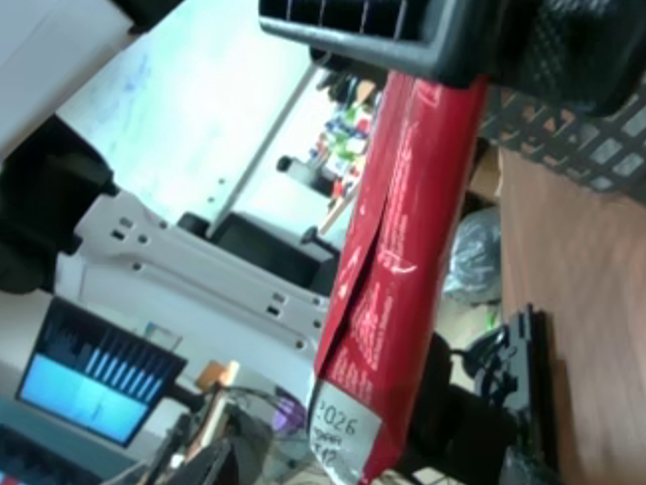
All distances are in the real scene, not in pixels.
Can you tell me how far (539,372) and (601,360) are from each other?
57mm

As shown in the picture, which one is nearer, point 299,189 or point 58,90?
point 58,90

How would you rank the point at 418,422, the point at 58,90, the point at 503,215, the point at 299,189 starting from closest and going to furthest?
the point at 58,90 → the point at 418,422 → the point at 503,215 → the point at 299,189

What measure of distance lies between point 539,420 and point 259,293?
0.765 ft

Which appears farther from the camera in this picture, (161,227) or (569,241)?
(569,241)

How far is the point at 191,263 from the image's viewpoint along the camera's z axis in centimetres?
39.7

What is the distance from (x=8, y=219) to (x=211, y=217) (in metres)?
2.965

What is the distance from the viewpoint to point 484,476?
43.4 centimetres

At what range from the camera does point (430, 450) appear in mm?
423

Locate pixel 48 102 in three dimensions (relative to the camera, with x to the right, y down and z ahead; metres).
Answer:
(-0.119, -0.061, 0.290)

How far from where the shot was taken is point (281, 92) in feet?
9.601

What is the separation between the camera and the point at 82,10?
0.244 m

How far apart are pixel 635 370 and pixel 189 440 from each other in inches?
64.78

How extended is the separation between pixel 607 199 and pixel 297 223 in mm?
2621

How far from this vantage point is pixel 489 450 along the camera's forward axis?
1.444ft

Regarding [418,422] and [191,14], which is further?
[191,14]

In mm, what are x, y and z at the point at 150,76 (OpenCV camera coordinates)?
(-780, -756, 2985)

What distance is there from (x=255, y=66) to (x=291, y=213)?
70.4 centimetres

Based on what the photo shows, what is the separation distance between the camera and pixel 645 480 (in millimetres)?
375

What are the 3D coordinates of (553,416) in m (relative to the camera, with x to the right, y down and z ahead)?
(0.178, 0.134, 0.484)

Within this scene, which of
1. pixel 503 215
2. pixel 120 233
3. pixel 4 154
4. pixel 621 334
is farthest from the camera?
pixel 503 215

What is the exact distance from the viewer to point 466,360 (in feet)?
1.942

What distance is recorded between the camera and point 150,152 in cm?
317.2
